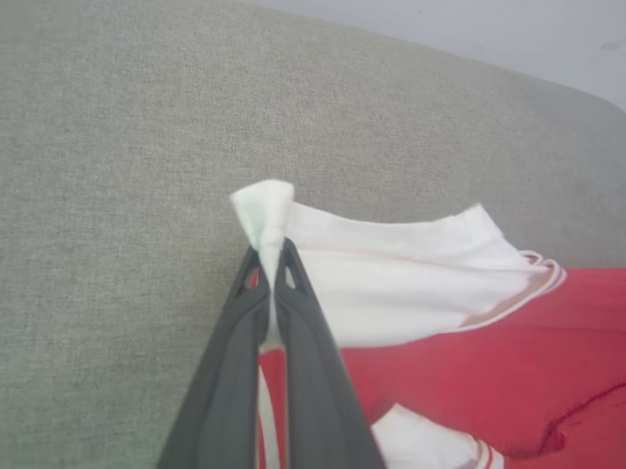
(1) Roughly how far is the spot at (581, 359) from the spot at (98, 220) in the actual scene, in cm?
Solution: About 35 centimeters, straight-line.
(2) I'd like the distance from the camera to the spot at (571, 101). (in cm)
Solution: Depth: 44 centimeters.
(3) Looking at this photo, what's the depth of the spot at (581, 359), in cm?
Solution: Depth: 25 centimeters.
